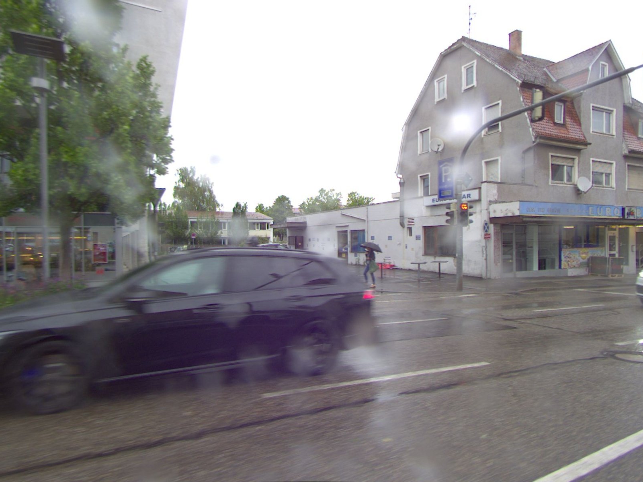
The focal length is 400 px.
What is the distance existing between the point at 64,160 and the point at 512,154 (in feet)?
64.8

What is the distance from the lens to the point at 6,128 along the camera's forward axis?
38.7 ft

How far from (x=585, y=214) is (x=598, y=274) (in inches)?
142

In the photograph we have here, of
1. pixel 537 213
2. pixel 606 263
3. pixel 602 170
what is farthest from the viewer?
pixel 602 170

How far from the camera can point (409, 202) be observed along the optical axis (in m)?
23.2

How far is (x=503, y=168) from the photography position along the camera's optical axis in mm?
21002

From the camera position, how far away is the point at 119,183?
10887 mm

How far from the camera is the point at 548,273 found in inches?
762

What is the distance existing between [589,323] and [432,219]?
13505mm

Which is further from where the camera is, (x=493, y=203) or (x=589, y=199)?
(x=589, y=199)

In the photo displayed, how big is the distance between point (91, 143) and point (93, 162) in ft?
2.50

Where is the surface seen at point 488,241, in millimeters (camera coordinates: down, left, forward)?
(17, -7642, 18351)

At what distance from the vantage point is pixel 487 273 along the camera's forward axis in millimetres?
18412

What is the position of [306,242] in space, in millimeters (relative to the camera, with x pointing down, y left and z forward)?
(113, 1451, 36112)

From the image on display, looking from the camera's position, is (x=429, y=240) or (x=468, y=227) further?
(x=429, y=240)

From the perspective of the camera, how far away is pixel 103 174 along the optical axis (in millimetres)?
11060

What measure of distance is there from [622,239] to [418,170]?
12.2 m

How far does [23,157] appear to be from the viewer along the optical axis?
11251 millimetres

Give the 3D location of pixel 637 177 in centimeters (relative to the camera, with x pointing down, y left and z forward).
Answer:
(-366, -1887, 2421)

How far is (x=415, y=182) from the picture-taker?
2707cm

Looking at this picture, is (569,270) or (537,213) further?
(569,270)

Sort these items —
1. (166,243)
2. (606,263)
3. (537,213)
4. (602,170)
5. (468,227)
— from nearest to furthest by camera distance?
(537,213) < (468,227) < (606,263) < (602,170) < (166,243)

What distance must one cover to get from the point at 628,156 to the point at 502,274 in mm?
12315
